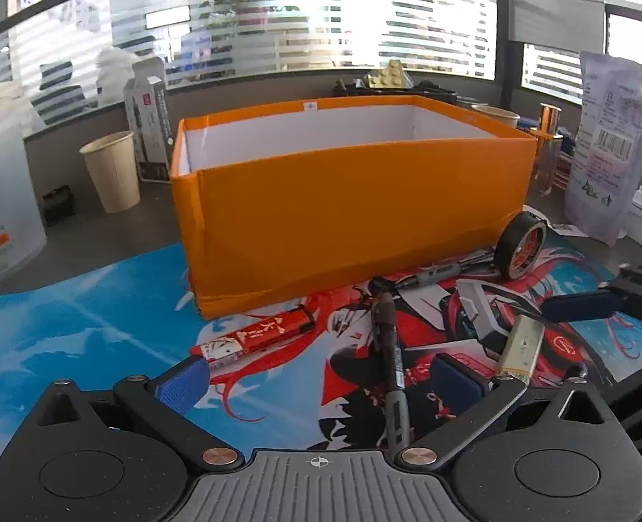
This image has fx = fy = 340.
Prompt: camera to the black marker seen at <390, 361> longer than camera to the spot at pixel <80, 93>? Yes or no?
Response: No.

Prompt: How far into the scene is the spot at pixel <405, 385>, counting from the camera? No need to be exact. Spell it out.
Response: Seventeen centimetres.

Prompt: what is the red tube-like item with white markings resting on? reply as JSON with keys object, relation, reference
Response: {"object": "red tube-like item", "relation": "on", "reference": "colorful printed mat"}

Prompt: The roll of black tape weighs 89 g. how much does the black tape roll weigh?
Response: 89 g

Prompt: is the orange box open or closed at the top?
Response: The orange box is open at the top.

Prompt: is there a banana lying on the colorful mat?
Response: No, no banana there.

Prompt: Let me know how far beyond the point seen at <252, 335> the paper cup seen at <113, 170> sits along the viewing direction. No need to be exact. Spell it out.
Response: Fifteen centimetres.

